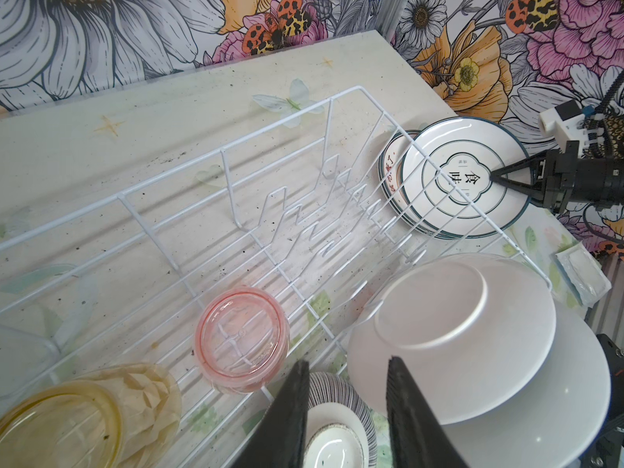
Prompt: With a barrier placed midway between the amber tumbler at pixel (86, 417) and the pink tumbler at pixel (242, 340), which side of it in the image, right or left, would the arm reach to grab the amber tumbler at pixel (86, 417)?
Response: Left

Prompt: Sweeping the gripper from the image's right edge toward its left edge, which object does it meet first, the pink tumbler at pixel (242, 340) or the amber tumbler at pixel (86, 417)?
Response: The pink tumbler

